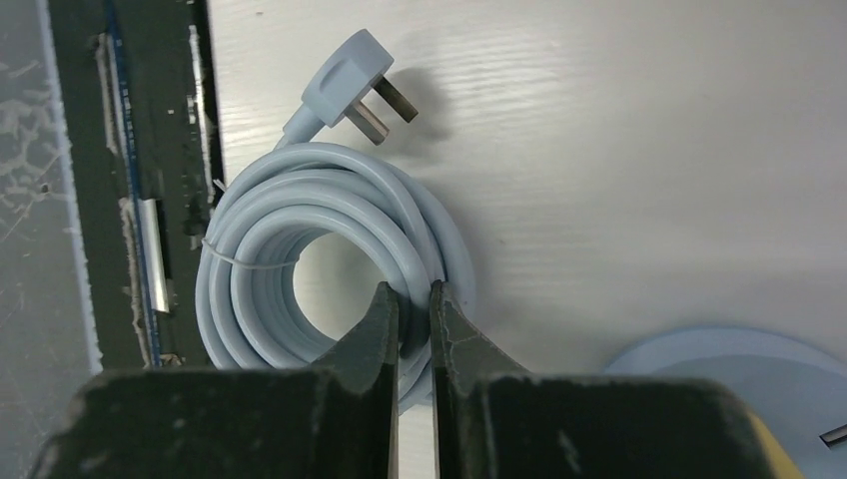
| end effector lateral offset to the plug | Left: 0.023 meters. |
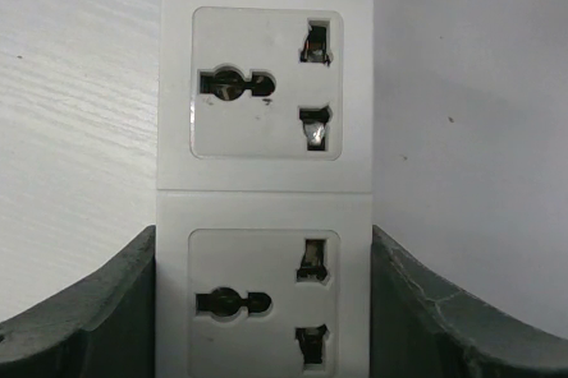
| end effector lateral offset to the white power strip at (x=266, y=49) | Right: 0.001 meters. |
